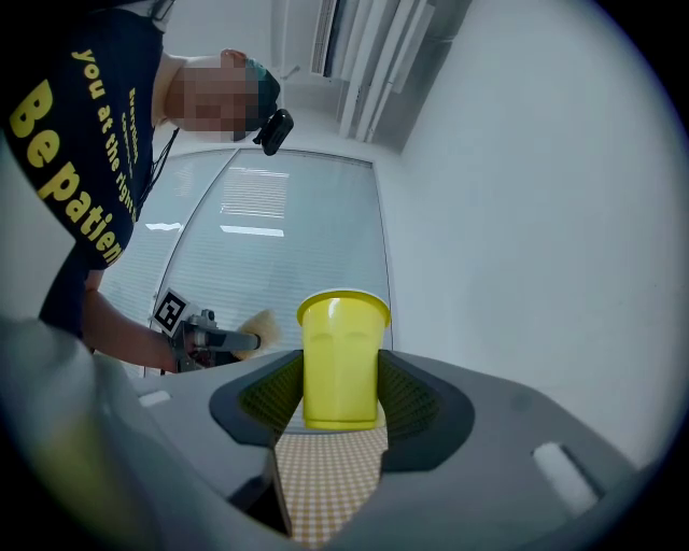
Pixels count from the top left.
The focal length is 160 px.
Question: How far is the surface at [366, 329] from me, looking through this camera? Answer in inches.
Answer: Looks like 3.8 inches.

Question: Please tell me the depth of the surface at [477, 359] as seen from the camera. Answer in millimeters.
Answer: 472 millimeters or so.

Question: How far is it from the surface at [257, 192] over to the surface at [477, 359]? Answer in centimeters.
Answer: roughly 135.5 centimeters

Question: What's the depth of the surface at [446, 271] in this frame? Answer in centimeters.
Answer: I'd say 72.5 centimeters.

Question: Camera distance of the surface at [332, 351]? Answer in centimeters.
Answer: The surface at [332, 351] sits about 9.0 centimeters away.

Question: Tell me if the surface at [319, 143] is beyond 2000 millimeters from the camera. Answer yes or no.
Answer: No

